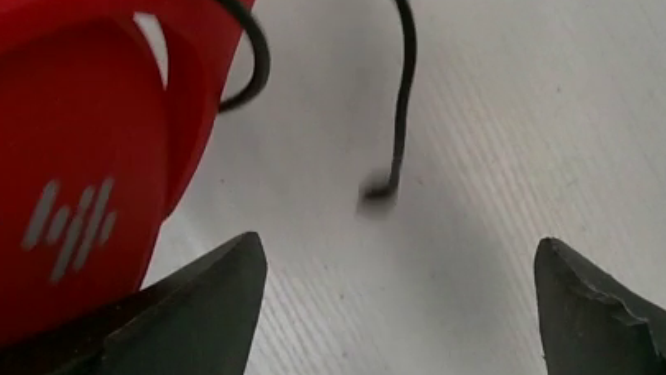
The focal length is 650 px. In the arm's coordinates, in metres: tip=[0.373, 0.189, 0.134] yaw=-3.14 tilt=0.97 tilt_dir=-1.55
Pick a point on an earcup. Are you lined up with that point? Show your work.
Earcup: pixel (35, 181)
Going straight down, the gripper lands at: (415, 247)
Error right in the image ≈ -0.042 m
Error up in the image ≈ 0.010 m
Image right, in the arm's axes = (cos(yaw), sin(yaw)) = (cos(-3.14), sin(-3.14)) = (-1.000, -0.002)
Image up, in the arm's axes = (-sin(yaw), cos(yaw)) = (0.002, -1.000)
Move = error right · image right + error up · image up = -0.042 · (-1.000, -0.002) + 0.010 · (0.002, -1.000) = (0.042, -0.010) m
Target = tip + move = (0.373, 0.189) + (0.042, -0.010) = (0.415, 0.179) m
Distance to move = √(0.042² + (-0.010)²) = 0.043 m
Lined up (within 0.02 m)? 0.043 ≥ 0.02, so no
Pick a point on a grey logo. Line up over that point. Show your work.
Grey logo: pixel (83, 226)
Going straight down, the gripper lands at: (415, 247)
Error right in the image ≈ -0.041 m
Error up in the image ≈ 0.005 m
Image right, in the arm's axes = (cos(yaw), sin(yaw)) = (cos(-3.14), sin(-3.14)) = (-1.000, -0.002)
Image up, in the arm's axes = (-sin(yaw), cos(yaw)) = (0.002, -1.000)
Move = error right · image right + error up · image up = -0.041 · (-1.000, -0.002) + 0.005 · (0.002, -1.000) = (0.041, -0.005) m
Target = tip + move = (0.373, 0.189) + (0.041, -0.005) = (0.414, 0.184) m
Distance to move = √(0.041² + (-0.005)²) = 0.041 m
Lined up before the move (within 0.02 m)? 0.041 ≥ 0.02, so no
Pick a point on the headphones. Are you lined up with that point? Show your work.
Headphones: pixel (50, 152)
Going straight down, the gripper lands at: (415, 247)
Error right in the image ≈ -0.041 m
Error up in the image ≈ 0.014 m
Image right, in the arm's axes = (cos(yaw), sin(yaw)) = (cos(-3.14), sin(-3.14)) = (-1.000, -0.002)
Image up, in the arm's axes = (-sin(yaw), cos(yaw)) = (0.002, -1.000)
Move = error right · image right + error up · image up = -0.041 · (-1.000, -0.002) + 0.014 · (0.002, -1.000) = (0.041, -0.014) m
Target = tip + move = (0.373, 0.189) + (0.041, -0.014) = (0.414, 0.175) m
Distance to move = √(0.041² + (-0.014)²) = 0.043 m
Lined up (within 0.02 m)? 0.043 ≥ 0.02, so no
